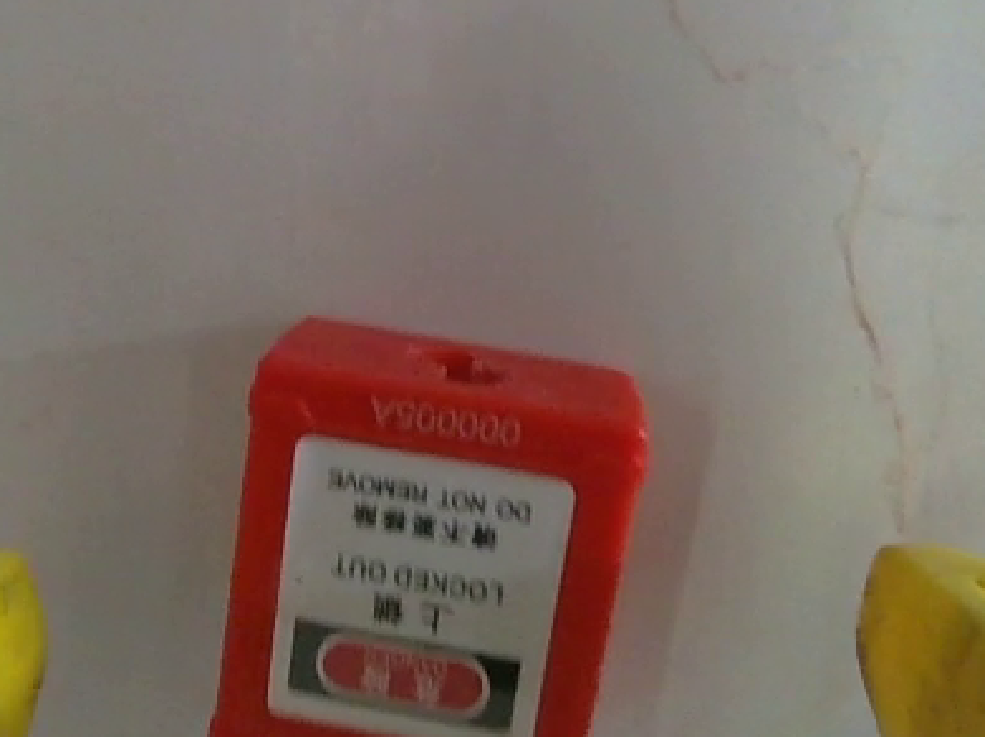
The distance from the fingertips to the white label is 0.5 centimeters.
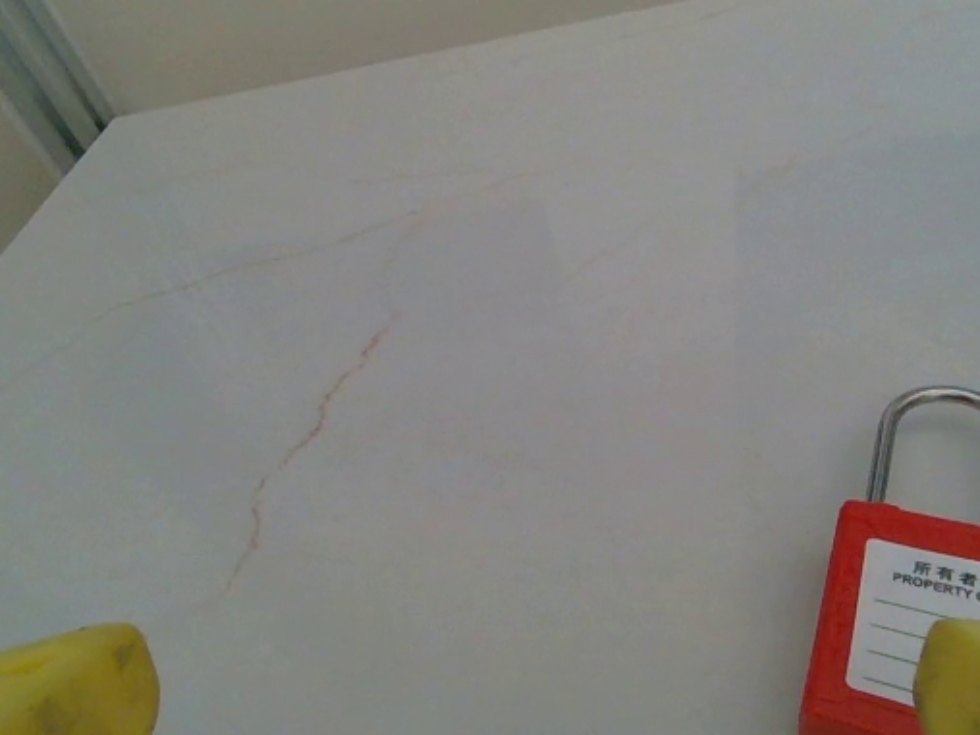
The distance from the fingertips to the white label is 8.2 centimeters.
